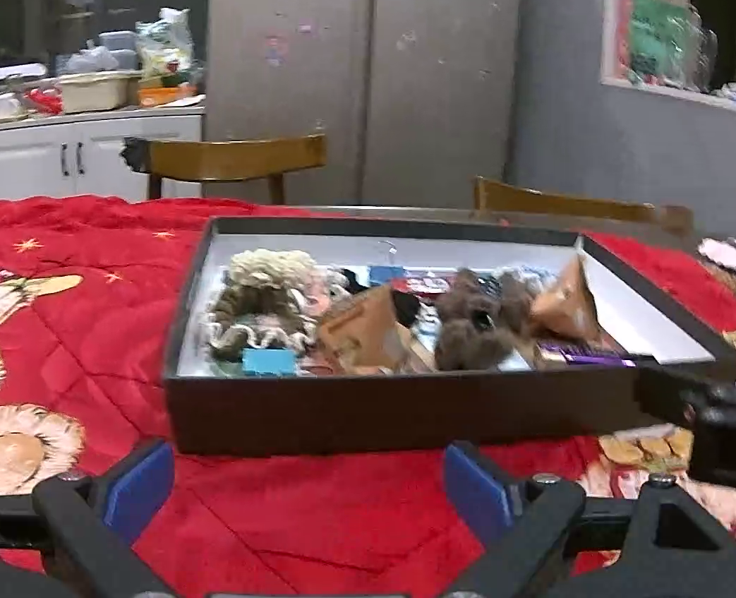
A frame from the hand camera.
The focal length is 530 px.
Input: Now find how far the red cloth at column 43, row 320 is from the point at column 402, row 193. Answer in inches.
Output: 53.6 inches
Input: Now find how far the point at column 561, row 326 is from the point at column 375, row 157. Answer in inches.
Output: 50.4 inches
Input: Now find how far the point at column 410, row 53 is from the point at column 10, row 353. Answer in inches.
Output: 56.1 inches
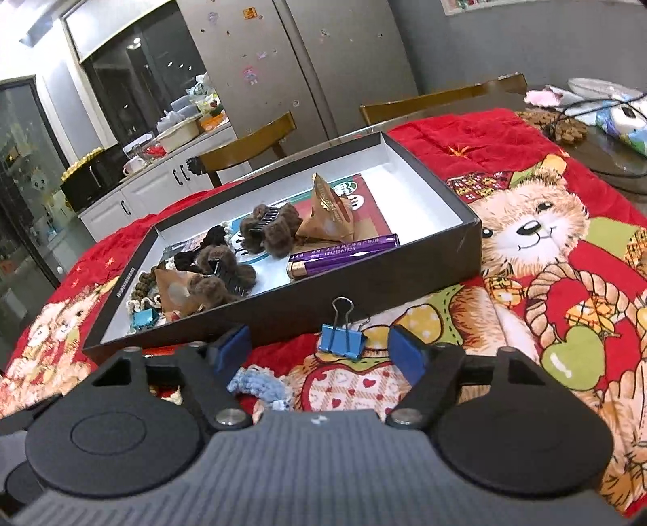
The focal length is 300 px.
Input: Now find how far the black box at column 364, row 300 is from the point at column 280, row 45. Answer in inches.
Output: 54.4 inches
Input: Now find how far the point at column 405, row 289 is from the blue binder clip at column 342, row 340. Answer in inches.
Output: 1.9 inches
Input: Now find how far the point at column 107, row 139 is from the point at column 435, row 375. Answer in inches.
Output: 103.6 inches
